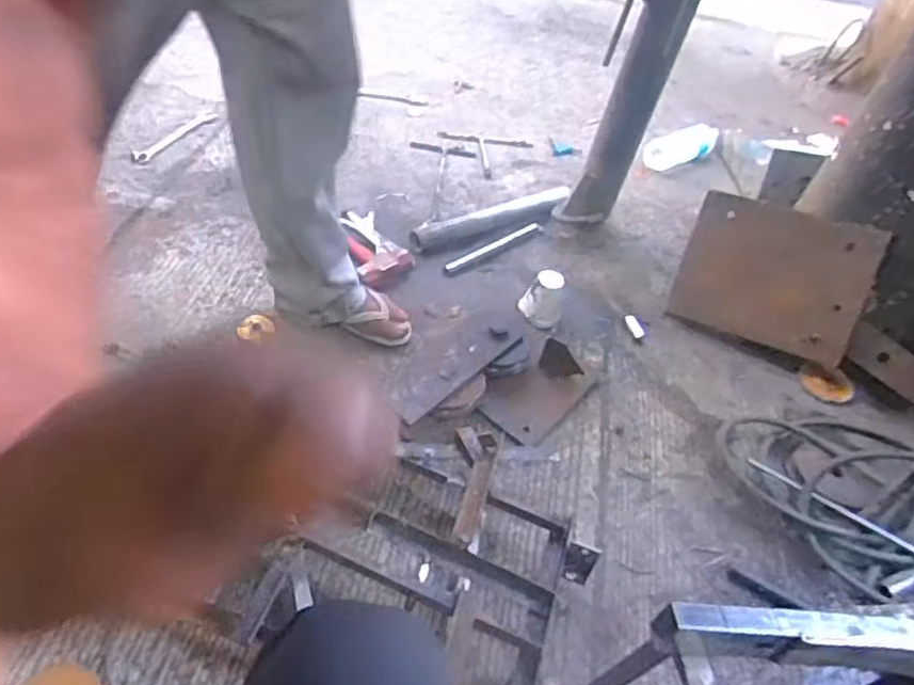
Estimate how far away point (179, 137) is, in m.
1.71
